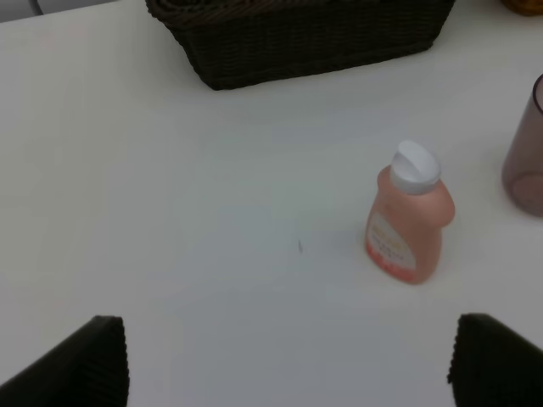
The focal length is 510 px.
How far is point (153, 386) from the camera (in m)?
0.34
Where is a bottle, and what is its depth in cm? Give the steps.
Location: (409, 216)
Endpoints: (374, 200), (447, 225)
Apparent size = √((447 − 374)² + (225 − 200)²) = 77 px
Physical size ≈ 4.8 cm
Depth = focal length × physical size / apparent size = 510 × 4.8 / 77 = 31.8 cm
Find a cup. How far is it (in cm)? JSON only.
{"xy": [525, 162], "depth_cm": 36.5}
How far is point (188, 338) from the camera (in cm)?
35.4
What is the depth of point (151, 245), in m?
0.40
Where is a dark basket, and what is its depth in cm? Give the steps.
Location: (297, 43)
Endpoints: (181, 45), (432, 45)
Apparent size = 432 − 181 = 251 px
Physical size ≈ 24.4 cm
Depth = focal length × physical size / apparent size = 510 × 24.4 / 251 = 49.6 cm
